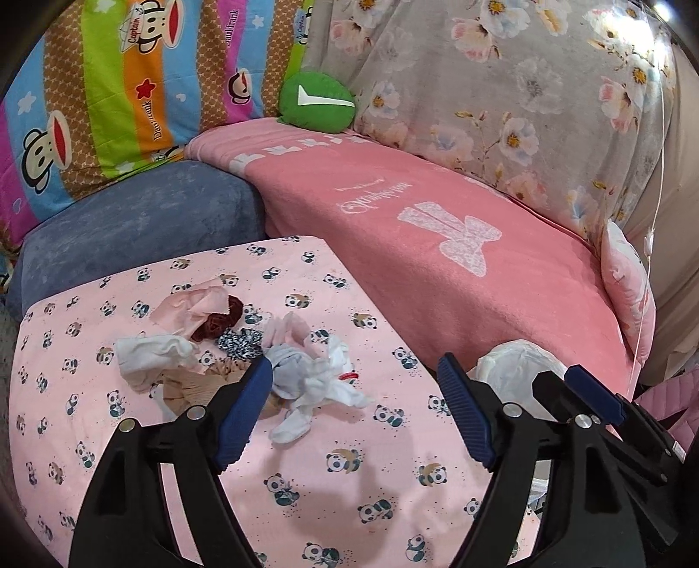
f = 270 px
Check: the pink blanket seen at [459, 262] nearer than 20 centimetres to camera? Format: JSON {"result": false}
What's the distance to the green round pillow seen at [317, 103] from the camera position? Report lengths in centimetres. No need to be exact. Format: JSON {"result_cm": 93}
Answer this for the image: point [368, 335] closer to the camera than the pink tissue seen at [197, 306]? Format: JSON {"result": false}
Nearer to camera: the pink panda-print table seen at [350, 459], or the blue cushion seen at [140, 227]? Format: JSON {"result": "pink panda-print table"}
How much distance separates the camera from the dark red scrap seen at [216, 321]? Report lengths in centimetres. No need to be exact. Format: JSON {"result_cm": 28}
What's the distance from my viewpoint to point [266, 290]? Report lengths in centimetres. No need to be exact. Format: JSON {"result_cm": 38}
